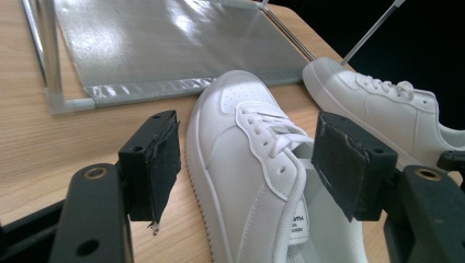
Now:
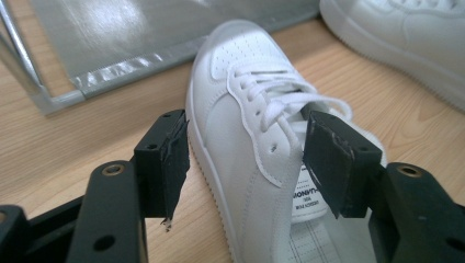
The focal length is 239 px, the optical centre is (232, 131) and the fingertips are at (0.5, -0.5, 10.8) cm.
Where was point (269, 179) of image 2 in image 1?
[277, 194]
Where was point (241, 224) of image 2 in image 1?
[243, 236]
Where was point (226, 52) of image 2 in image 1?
[233, 93]
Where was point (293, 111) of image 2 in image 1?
[291, 147]
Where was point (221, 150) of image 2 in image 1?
[224, 172]
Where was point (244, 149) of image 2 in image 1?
[250, 171]
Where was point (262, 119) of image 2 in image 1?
[273, 148]
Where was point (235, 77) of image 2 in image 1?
[242, 114]
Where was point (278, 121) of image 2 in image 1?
[284, 151]
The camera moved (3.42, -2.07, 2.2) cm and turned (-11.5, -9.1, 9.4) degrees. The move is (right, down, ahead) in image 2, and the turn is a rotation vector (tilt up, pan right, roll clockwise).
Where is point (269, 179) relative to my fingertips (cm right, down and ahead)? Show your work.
Same point in image 1: (277, 194)
Lens distortion: small
With the camera's turn undone = (277, 194) rotated by (11.5, 9.1, -9.4) degrees = (322, 135)
Parallax in x = 322 - 269 = 53 px
Pixels from centre = 322 - 232 = 90 px
Depth = (focal length * move right - pixels from centre * move ahead) / parallax = (239 * 3.42 - 90 * 2.2) / 53 = (817.38 - 198) / 53 = 619.38 / 53 = 11.7 cm
Right of the camera = (x - centre x) * depth / focal length = (269 - 232) * 11.7 / 239 = 1.8 cm
Down from the camera = (y - centre y) * depth / focal length = (179 - 131) * 11.7 / 239 = 2.3 cm
Offset = (right, down, depth) - fingertips = (1.8, 2.3, 11.7) - (0.5, -0.5, 10.8) = (1.3, 2.8, 0.9) cm
If I closed now, would that point be between the fingertips? no
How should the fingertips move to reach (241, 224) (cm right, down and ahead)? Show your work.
Same point in image 1: (243, 236)
Lens distortion: small
With the camera's turn undone = (243, 236) rotated by (11.5, 9.1, -9.4) degrees = (292, 179)
Parallax in x = 292 - 241 = 51 px
Pixels from centre = 292 - 232 = 60 px
Depth = (focal length * move right - pixels from centre * move ahead) / parallax = (239 * 3.42 - 60 * 2.2) / 51 = (817.38 - 132) / 51 = 685.38 / 51 = 13.4 cm
Right of the camera = (x - centre x) * depth / focal length = (241 - 232) * 13.4 / 239 = 0.5 cm
Down from the camera = (y - centre y) * depth / focal length = (224 - 131) * 13.4 / 239 = 5.2 cm
Offset = (right, down, depth) - fingertips = (0.5, 5.2, 13.4) - (0.5, -0.5, 10.8) = (0.0, 5.7, 2.6) cm
If I closed now, would that point be between the fingertips? no
